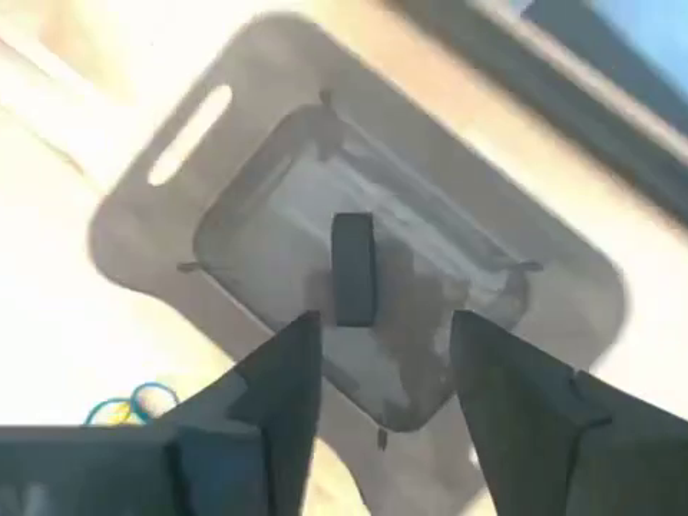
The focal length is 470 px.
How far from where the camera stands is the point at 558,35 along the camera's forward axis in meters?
0.258

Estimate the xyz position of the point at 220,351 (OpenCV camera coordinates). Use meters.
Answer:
(-0.074, 0.056, 0.276)

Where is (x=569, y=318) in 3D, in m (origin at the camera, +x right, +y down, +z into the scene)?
(0.125, 0.034, 0.260)

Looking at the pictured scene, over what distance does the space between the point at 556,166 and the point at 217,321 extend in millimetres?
213

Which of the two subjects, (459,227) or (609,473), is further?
(459,227)

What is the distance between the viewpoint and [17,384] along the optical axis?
11.28 inches

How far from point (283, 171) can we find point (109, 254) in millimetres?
119

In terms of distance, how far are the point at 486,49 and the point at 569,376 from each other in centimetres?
23.3

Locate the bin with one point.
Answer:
(165,215)

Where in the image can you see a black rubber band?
(351, 270)

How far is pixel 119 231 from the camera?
0.921 feet

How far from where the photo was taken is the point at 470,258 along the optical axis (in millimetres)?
260

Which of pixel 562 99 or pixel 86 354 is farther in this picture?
pixel 86 354

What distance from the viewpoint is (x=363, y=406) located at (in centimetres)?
26.9

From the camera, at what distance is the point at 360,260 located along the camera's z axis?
248mm

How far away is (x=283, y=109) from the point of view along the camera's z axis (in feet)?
0.886

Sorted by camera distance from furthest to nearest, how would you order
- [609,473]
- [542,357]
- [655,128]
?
1. [655,128]
2. [542,357]
3. [609,473]

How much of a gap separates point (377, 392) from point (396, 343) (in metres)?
0.030

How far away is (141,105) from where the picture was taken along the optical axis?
279 millimetres
